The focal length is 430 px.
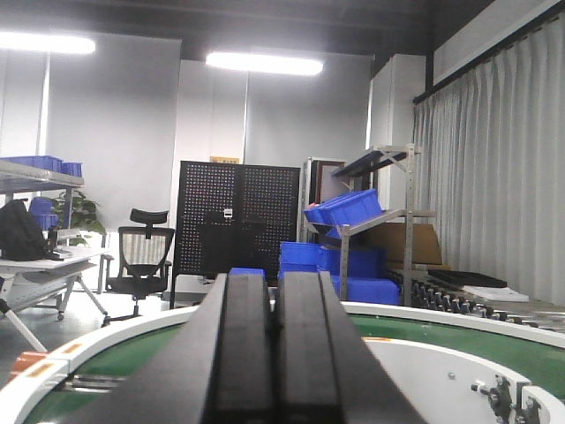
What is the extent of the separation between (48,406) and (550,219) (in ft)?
8.86

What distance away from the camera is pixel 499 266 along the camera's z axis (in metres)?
3.02

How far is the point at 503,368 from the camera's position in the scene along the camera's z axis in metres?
1.02

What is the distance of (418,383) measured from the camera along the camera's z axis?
1.15m

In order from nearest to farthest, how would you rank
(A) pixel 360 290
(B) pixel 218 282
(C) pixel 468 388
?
(B) pixel 218 282 → (C) pixel 468 388 → (A) pixel 360 290

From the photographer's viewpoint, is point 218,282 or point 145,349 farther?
point 145,349

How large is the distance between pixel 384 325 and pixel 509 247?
5.928 feet

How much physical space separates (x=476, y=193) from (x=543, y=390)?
8.837ft

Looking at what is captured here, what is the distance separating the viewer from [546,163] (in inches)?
103.54

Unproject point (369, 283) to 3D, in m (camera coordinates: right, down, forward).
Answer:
(0.554, 0.519, 2.499)

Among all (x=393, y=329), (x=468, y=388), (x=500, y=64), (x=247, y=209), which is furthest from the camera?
(x=247, y=209)

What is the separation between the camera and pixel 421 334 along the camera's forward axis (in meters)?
1.46

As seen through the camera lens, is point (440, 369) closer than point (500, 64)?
Yes

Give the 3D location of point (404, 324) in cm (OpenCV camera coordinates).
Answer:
(47.6, 47.6, 158.0)

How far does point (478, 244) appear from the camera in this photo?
3301mm

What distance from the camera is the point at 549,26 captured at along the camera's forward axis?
2.71 m

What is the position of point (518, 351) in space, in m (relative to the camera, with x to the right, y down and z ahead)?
(0.737, 0.476, 1.320)

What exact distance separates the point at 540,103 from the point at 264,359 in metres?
3.17

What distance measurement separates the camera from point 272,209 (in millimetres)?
4384

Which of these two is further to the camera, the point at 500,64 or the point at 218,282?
the point at 500,64

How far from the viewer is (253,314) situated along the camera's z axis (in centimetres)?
9.5

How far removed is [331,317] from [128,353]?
3.602ft

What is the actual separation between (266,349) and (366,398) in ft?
0.07
